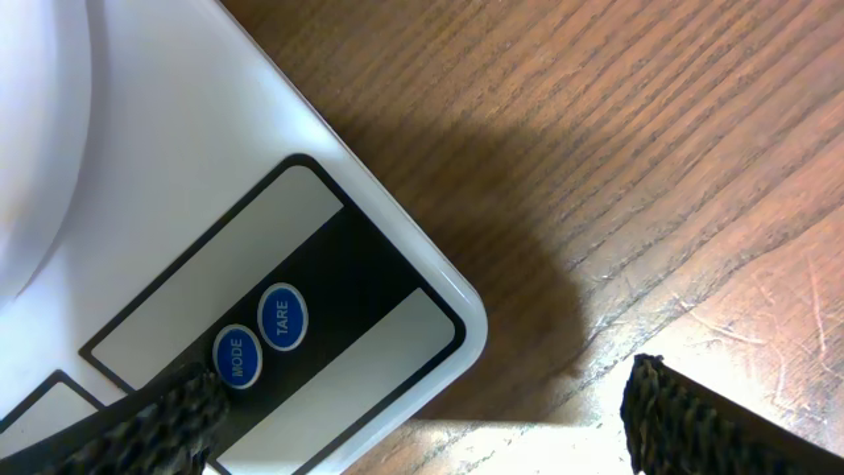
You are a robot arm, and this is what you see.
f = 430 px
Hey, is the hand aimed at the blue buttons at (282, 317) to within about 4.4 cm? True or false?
true
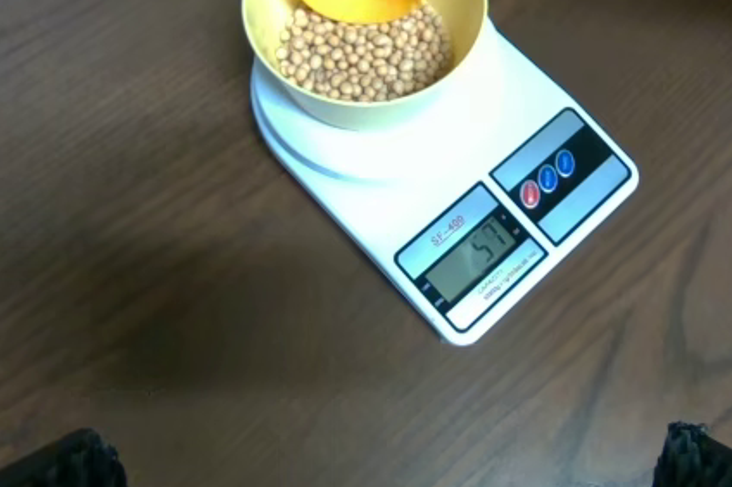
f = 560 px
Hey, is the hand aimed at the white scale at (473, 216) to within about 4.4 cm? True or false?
false
